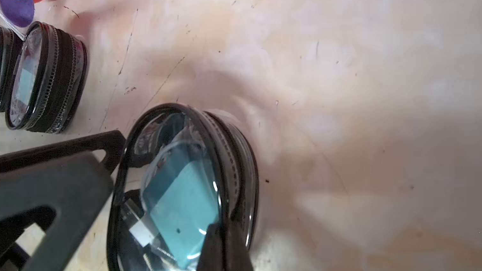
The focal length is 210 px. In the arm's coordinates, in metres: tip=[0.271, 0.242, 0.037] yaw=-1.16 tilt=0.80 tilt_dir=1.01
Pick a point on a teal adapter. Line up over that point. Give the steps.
Teal adapter: pixel (183, 207)
Spot straight below the gripper: (242, 229)
Offset right in the image ≈ -0.023 m
Offset up in the image ≈ 0.011 m
Image right, in the arm's axes = (cos(yaw), sin(yaw)) = (cos(-1.16), sin(-1.16)) = (0.399, -0.917)
Image up, in the arm's axes = (-sin(yaw), cos(yaw)) = (0.917, 0.399)
Move = offset right × image right + offset up × image up = -0.023 × (0.399, -0.917) + 0.011 × (0.917, 0.399) = (0.001, 0.025) m
Target = tip + move = (0.271, 0.242) + (0.001, 0.025) = (0.272, 0.267) m
Distance to move = √(0.001² + 0.025²) = 0.025 m
Already lined up (within 0.02 m)? 0.025 ≥ 0.02, so no
